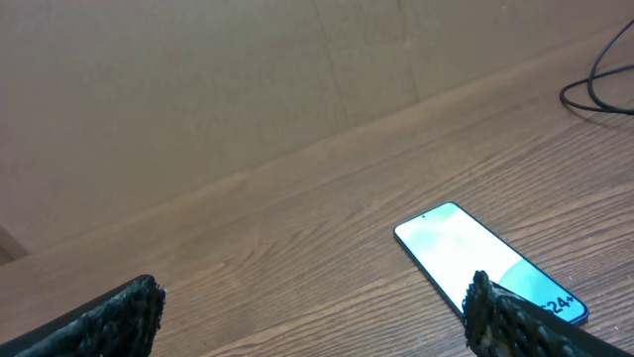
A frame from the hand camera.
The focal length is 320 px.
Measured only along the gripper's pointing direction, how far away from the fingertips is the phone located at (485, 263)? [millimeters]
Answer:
Approx. 144 mm.
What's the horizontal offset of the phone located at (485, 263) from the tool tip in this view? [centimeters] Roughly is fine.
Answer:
Approximately 14 cm right.
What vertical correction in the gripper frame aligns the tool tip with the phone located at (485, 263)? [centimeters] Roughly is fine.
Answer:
It's 11 cm down.
